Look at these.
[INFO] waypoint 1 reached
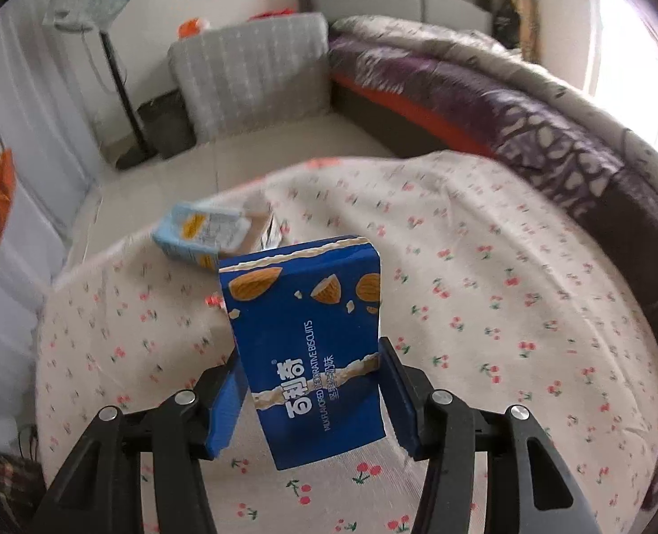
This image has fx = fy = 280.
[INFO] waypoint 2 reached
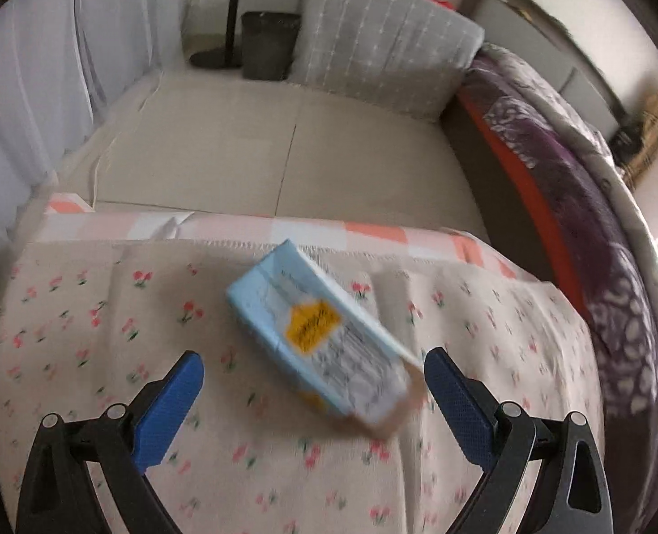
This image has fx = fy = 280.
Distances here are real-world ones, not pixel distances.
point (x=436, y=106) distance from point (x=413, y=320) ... 1.064 metres
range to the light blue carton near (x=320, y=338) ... 0.136 metres
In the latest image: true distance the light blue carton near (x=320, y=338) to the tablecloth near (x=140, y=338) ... 0.113 metres
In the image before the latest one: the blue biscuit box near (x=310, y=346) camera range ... 0.093 metres
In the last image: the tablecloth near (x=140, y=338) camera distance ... 0.138 metres
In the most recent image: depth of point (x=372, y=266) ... 0.207 metres
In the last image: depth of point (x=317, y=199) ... 0.599 metres
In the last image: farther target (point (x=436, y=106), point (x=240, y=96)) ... point (x=436, y=106)
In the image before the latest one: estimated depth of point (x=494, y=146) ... 0.412 metres
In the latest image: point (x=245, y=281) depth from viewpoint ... 0.143 metres
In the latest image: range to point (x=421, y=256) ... 0.228 metres
